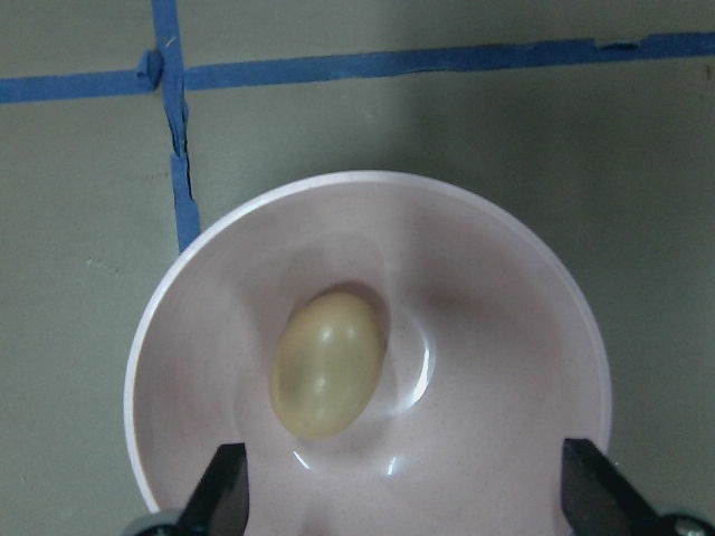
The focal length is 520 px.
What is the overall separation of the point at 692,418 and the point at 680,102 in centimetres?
14.1

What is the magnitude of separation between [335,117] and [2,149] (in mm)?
140

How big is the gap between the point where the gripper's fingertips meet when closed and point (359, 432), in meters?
0.07

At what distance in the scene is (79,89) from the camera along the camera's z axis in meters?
0.21

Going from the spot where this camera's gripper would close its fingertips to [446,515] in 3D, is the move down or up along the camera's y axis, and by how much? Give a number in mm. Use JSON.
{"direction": "down", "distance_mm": 36}

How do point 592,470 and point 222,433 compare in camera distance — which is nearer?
point 592,470

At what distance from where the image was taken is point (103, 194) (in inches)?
8.64

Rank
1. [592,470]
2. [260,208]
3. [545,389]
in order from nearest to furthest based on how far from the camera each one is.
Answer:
[592,470]
[260,208]
[545,389]

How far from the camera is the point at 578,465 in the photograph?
5.29 inches

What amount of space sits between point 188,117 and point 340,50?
6.9 centimetres

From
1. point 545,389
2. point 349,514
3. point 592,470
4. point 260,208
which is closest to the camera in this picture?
point 592,470

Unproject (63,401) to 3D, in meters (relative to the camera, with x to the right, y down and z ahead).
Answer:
(-0.133, 0.059, 0.231)

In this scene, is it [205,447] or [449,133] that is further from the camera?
[449,133]

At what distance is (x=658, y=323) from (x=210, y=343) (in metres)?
0.19

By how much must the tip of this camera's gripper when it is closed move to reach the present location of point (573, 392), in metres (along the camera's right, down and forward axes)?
(0.058, -0.017, 0.010)

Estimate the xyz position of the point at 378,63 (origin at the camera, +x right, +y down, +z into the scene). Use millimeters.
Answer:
(7, -86, 214)

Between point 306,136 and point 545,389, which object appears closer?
point 545,389

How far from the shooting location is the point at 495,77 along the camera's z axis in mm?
216

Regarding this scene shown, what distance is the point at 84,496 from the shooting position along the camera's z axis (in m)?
0.24

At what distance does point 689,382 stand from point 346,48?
0.692 feet

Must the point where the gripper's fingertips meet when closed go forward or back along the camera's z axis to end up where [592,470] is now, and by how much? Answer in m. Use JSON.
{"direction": "back", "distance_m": 0.034}

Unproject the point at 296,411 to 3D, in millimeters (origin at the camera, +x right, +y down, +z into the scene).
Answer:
(-24, 53, 195)

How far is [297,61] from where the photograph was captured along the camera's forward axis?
0.702 feet

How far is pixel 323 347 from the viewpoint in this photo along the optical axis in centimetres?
19.5

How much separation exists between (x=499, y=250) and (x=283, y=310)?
0.09m

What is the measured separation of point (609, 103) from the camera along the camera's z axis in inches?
8.57

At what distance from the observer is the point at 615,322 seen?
23.0cm
